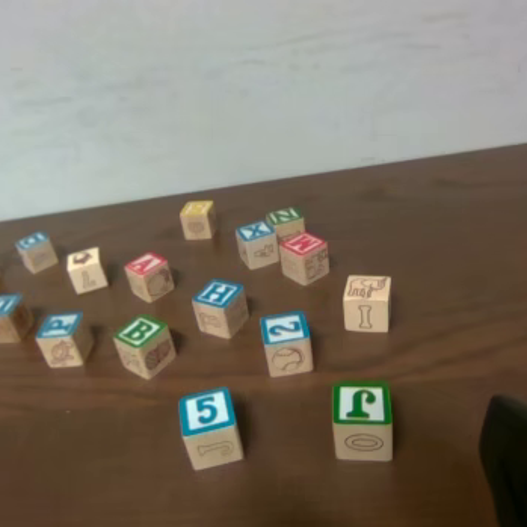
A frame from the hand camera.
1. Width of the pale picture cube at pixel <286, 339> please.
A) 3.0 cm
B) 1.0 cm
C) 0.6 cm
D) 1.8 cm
A
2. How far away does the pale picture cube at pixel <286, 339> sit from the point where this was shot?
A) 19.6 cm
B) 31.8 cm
B
